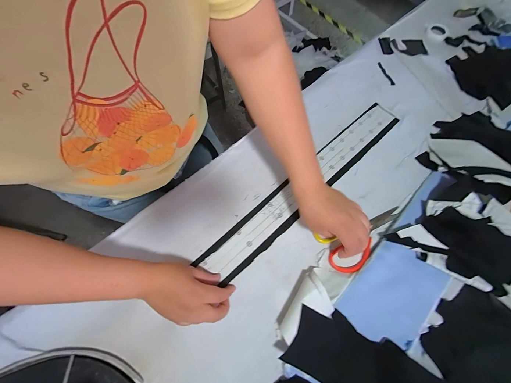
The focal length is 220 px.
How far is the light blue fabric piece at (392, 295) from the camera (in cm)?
35.9
